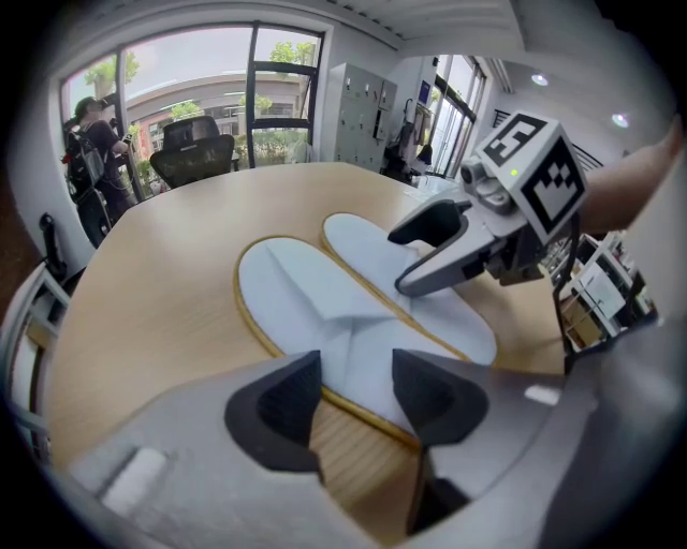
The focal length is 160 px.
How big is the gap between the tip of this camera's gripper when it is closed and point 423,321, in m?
0.064

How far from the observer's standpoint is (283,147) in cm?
195.1

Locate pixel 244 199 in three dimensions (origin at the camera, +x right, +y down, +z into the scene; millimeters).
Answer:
(-225, -150, 293)

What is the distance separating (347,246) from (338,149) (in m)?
2.143

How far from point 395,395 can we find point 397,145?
3319 millimetres

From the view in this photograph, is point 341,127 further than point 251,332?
Yes

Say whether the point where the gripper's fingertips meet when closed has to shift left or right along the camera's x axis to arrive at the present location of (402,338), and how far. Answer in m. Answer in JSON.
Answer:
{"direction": "right", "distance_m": 0.031}

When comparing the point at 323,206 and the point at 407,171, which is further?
the point at 407,171

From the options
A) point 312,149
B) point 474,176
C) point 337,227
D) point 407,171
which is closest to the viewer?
point 474,176

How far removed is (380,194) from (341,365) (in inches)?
15.89

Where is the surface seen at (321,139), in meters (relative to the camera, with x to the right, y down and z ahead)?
(-0.378, -1.798, 1.842)

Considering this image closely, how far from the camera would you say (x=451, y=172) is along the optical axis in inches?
174.23

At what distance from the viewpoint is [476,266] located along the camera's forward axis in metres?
0.104

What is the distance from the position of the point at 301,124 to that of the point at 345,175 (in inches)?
90.05

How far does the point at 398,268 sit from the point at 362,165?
2.417 meters

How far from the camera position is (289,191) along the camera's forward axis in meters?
0.342

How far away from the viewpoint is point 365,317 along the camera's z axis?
0.115m

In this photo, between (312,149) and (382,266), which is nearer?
(382,266)

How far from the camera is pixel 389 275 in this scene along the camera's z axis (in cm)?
17.1

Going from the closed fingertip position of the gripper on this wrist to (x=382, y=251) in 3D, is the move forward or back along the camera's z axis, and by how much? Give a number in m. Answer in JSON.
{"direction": "forward", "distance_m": 0.089}

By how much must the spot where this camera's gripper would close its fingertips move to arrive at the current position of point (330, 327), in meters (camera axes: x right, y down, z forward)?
(-0.021, -0.012, -0.001)

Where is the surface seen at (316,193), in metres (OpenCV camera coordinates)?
(-0.075, -0.175, 0.344)

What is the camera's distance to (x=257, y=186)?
36.5 cm

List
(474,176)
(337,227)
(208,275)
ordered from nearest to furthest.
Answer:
(474,176), (208,275), (337,227)

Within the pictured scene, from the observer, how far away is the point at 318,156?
2.032 metres

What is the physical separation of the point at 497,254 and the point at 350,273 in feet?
0.394

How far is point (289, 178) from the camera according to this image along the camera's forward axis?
43.1cm
